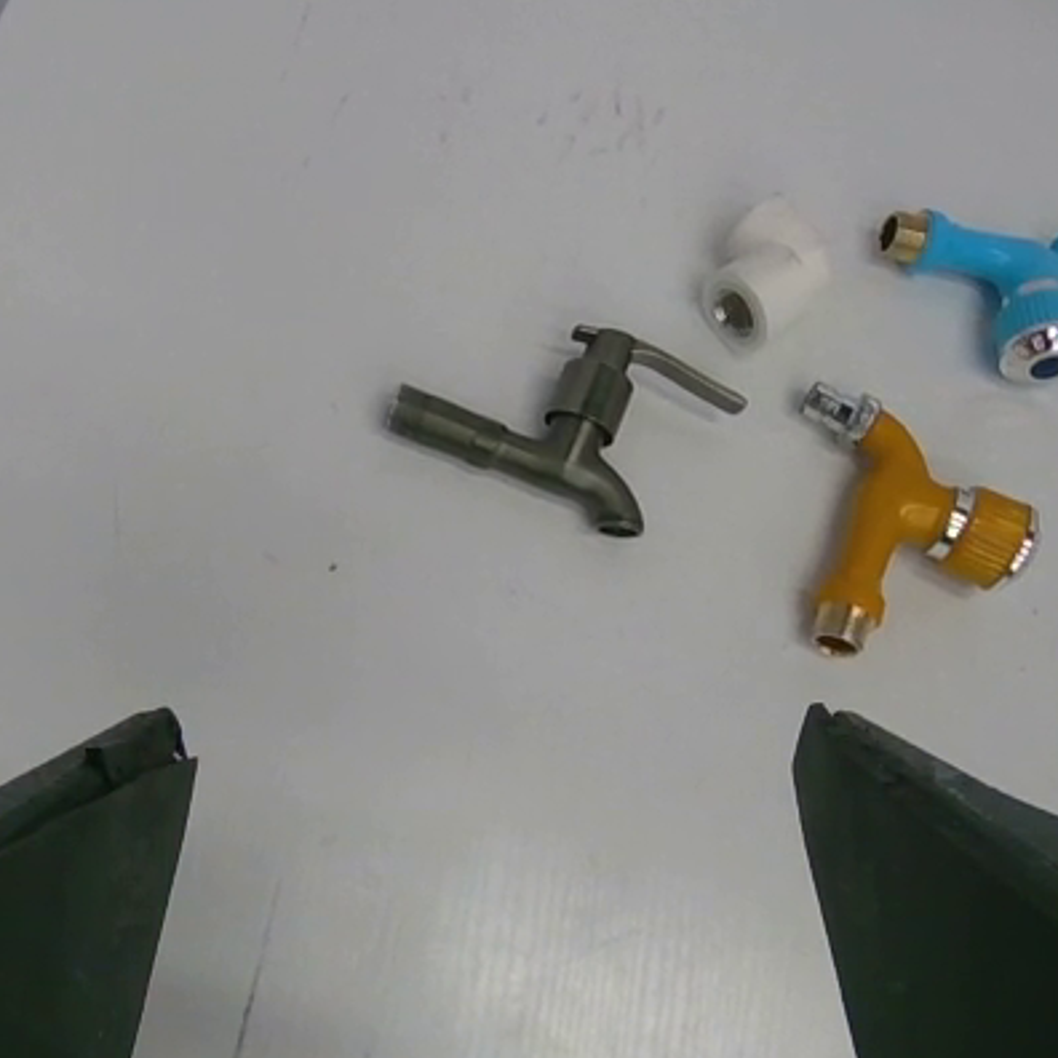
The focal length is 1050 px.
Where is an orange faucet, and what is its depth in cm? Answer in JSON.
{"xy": [976, 530], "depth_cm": 40.7}
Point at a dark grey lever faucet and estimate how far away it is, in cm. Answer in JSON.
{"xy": [562, 460], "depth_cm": 39.8}
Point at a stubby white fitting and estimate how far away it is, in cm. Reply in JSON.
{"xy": [776, 268], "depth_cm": 42.2}
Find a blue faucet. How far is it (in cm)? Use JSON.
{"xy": [1043, 340], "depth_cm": 44.4}
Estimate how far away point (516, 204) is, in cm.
45.2
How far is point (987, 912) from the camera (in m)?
0.092
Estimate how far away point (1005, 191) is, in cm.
50.7
